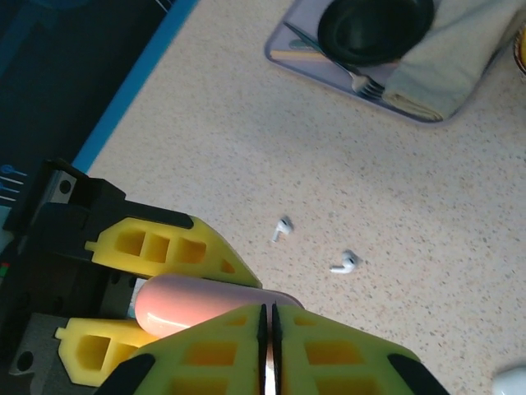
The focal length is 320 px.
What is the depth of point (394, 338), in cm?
34.6
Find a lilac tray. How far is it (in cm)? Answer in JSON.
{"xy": [283, 47], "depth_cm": 50.4}
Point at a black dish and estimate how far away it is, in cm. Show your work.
Pixel: (360, 32)
Edge pixels: (317, 32), (425, 32)
Apparent span = 425 − 317 = 108 px
Real span ≈ 14.1 cm
Depth = focal length × real span / apparent span = 320 × 14.1 / 108 = 41.8 cm
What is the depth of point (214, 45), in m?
0.57
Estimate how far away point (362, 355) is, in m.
0.06
